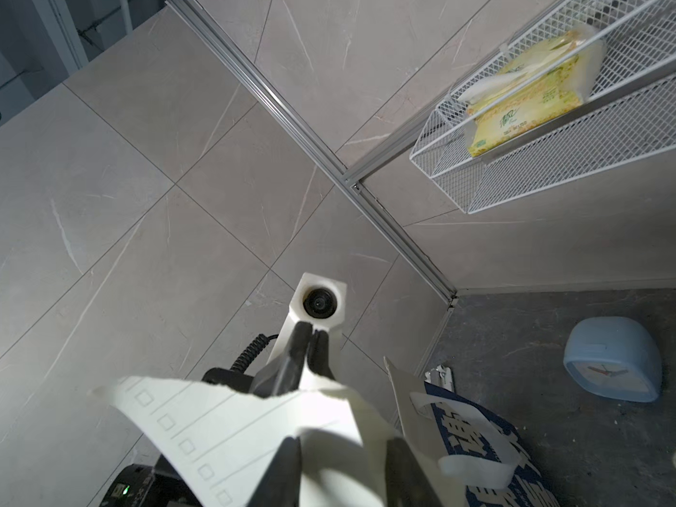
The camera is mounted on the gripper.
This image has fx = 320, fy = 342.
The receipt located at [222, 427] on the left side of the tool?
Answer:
Yes
